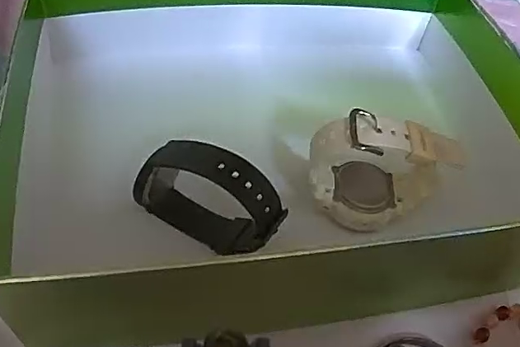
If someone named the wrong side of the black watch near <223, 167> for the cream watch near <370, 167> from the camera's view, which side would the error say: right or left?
left
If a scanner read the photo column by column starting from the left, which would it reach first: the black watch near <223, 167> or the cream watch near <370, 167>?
the black watch
